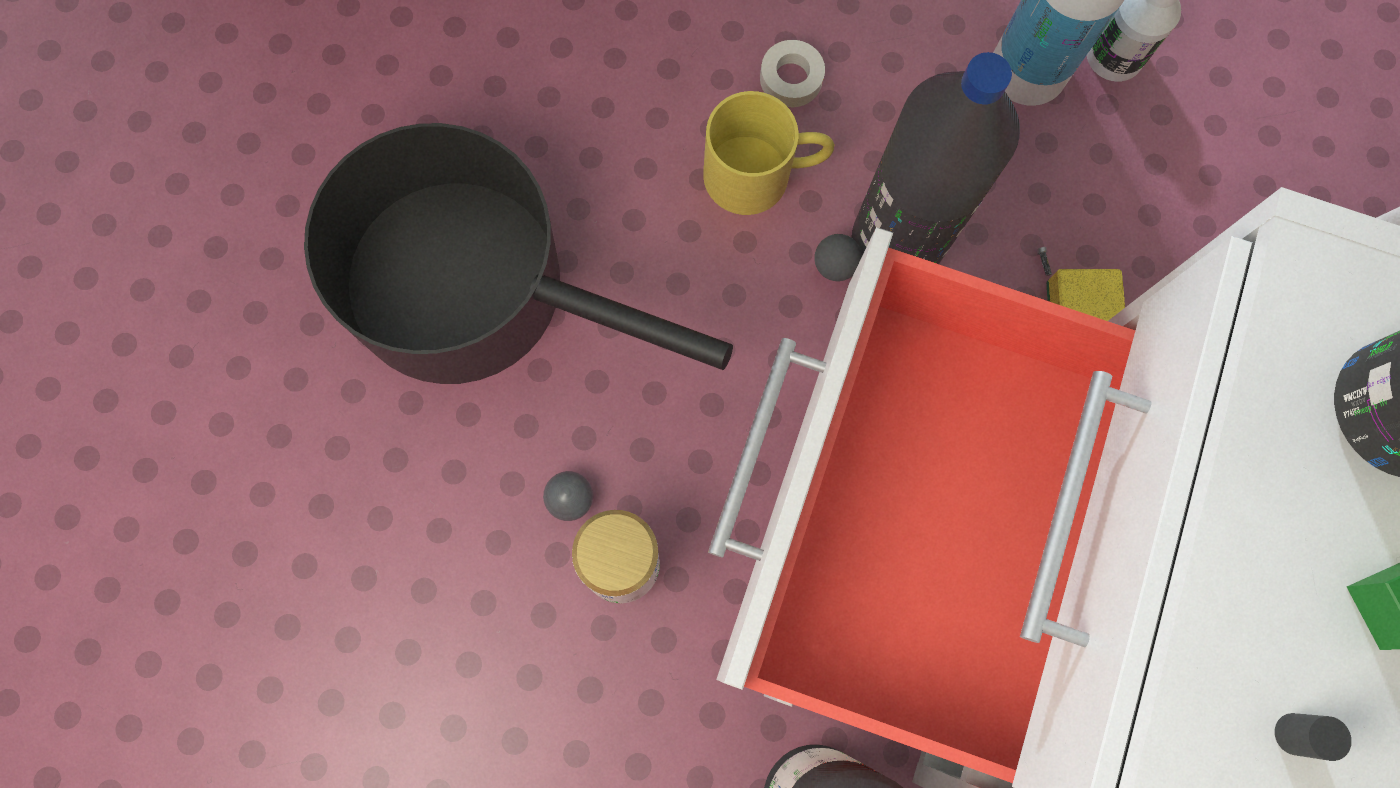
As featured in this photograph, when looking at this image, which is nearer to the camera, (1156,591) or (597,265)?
(1156,591)

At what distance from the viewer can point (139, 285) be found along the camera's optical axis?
1036 mm

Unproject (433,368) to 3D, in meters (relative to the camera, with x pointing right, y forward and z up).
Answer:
(-0.224, 0.962, 0.021)

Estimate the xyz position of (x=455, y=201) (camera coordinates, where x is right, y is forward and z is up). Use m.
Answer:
(-0.226, 1.058, 0.178)

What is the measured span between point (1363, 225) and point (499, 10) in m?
0.79

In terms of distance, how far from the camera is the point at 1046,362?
0.87 meters

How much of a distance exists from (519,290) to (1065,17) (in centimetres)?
52.5

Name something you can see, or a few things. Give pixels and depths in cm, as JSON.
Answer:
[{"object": "bottle", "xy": [941, 159], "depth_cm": 81.9}, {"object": "cap", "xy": [1313, 736], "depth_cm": 51.5}]

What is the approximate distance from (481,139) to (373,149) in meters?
0.09

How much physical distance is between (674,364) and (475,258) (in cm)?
20.7

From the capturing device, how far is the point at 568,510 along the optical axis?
3.160 feet

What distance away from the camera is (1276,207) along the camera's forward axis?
605 millimetres

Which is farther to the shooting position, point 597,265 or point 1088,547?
point 597,265

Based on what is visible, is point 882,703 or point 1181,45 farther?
point 1181,45

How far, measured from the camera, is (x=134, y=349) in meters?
1.02

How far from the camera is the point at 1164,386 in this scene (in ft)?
2.12

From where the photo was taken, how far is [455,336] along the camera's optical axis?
3.376ft

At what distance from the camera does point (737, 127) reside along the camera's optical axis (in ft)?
3.47
